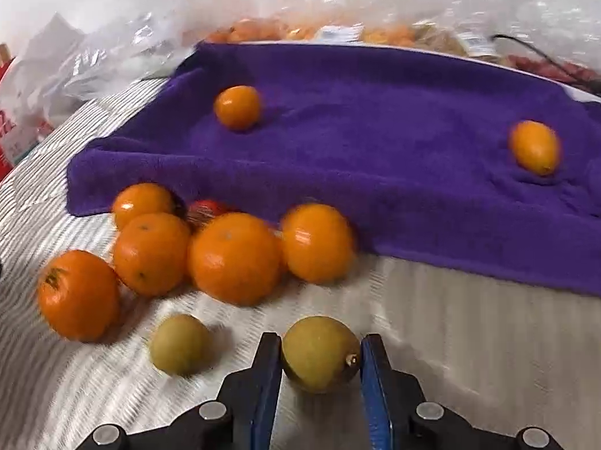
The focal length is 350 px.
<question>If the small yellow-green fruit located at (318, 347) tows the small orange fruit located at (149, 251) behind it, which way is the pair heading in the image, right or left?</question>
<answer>Right</answer>
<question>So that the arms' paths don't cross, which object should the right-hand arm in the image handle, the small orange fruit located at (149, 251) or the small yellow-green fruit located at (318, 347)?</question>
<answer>The small yellow-green fruit</answer>
